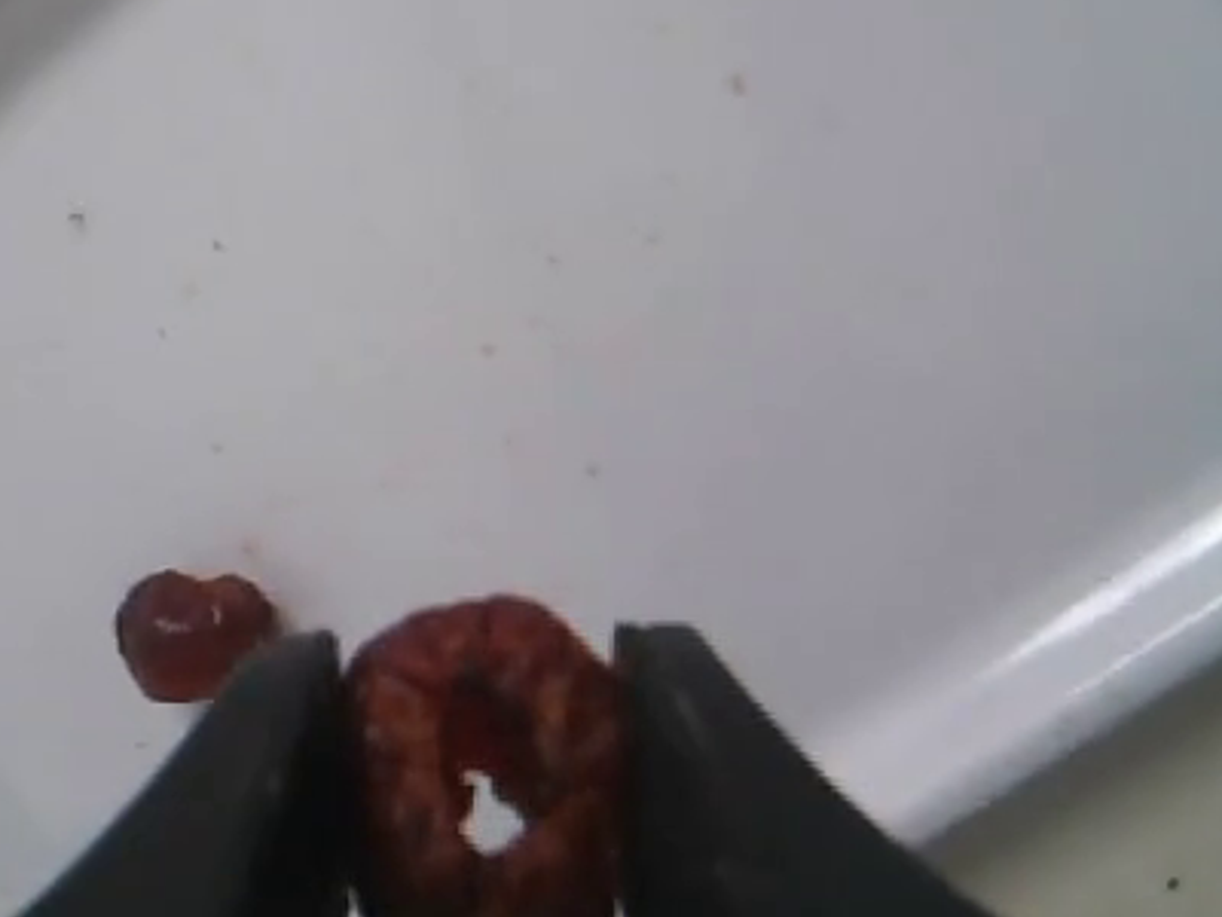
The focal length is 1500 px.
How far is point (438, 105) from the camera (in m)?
0.23
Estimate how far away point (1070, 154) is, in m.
0.21
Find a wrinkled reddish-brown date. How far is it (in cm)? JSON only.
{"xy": [481, 686], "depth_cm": 11.0}
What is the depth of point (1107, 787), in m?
0.22
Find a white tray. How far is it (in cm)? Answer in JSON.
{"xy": [780, 163], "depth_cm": 22.2}
